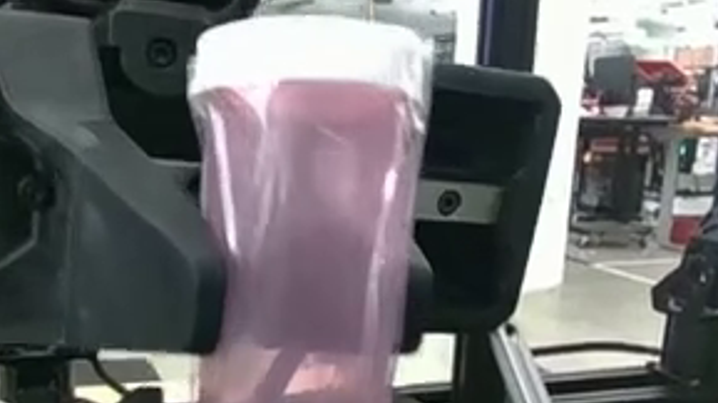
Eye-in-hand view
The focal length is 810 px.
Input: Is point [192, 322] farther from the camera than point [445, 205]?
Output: no
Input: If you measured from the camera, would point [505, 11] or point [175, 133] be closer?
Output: point [175, 133]
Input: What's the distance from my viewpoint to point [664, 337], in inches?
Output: 32.0
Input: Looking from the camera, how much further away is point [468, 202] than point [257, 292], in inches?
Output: 4.3
